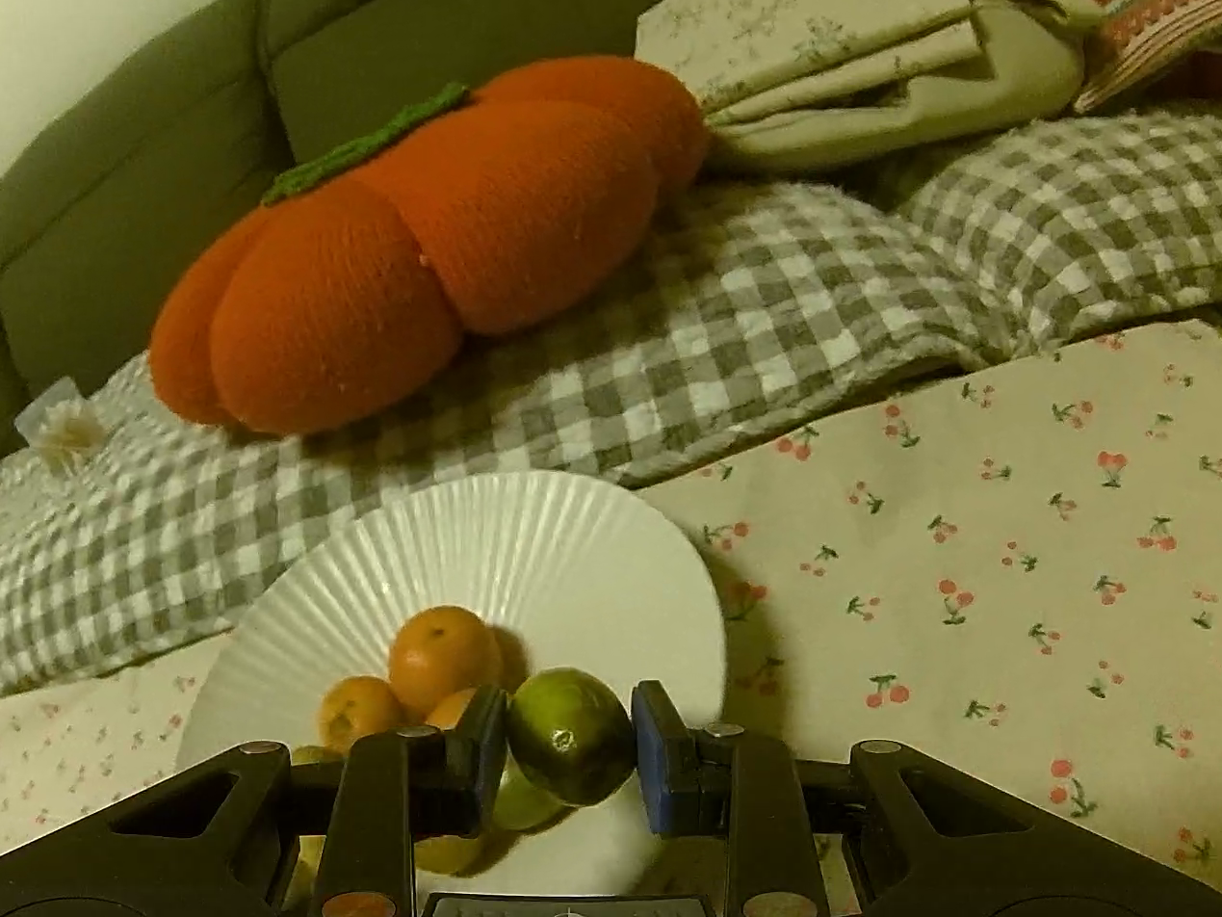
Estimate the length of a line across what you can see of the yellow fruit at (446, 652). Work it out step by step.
Real span ~ 4.2 cm
Endpoints: (388, 681), (492, 631)
Apparent span = sqrt((492 - 388)**2 + (681 - 631)**2) = 115 px
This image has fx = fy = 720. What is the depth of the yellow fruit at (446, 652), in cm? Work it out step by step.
Depth = focal length * real span / apparent span = 720 * 4.2 / 115 = 26.3 cm
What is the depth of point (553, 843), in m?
0.19
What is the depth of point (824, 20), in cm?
35.9
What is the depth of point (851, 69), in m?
0.35
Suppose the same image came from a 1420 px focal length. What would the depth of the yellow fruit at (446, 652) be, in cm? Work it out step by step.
Depth = focal length * real span / apparent span = 1420 * 4.2 / 115 = 51.9 cm
